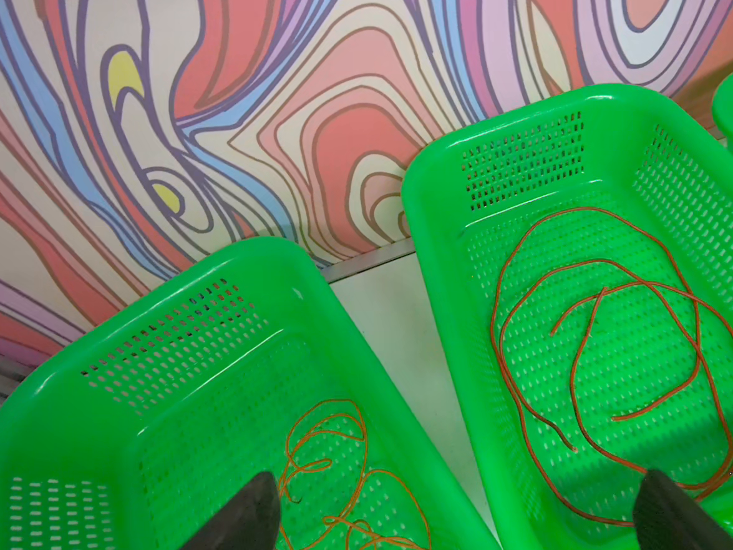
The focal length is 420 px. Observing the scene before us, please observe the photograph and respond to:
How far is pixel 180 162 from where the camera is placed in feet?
1.324

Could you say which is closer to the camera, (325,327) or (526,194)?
(325,327)

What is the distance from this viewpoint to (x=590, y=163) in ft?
1.371

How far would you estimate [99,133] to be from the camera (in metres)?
0.378

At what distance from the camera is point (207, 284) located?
0.406m

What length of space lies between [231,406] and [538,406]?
280 mm

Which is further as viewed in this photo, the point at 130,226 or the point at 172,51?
the point at 130,226

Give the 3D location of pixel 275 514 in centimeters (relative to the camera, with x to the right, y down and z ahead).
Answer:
(-1.9, 5.0, 10.3)

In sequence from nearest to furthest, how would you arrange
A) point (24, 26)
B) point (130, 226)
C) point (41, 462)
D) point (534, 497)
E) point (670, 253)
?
point (534, 497) < point (24, 26) < point (670, 253) < point (41, 462) < point (130, 226)

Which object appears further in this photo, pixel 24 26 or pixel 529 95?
pixel 529 95

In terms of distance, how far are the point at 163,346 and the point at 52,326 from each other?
6.97 inches

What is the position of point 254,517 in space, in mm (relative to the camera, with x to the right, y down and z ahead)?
(-21, 45, 93)

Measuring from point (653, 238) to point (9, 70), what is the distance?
0.530 meters

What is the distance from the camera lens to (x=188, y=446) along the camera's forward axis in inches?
16.59

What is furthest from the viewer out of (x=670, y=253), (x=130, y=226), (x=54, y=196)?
(x=130, y=226)

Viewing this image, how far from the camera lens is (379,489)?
0.342 meters

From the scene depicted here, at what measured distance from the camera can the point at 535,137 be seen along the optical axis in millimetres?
399

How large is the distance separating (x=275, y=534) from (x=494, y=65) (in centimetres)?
38.5

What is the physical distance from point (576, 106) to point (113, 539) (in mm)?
534

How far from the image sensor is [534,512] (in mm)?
242

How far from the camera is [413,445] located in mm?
256

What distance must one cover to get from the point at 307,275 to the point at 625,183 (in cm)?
33.9

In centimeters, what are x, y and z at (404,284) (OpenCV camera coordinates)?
(4.4, 0.9, 44.5)
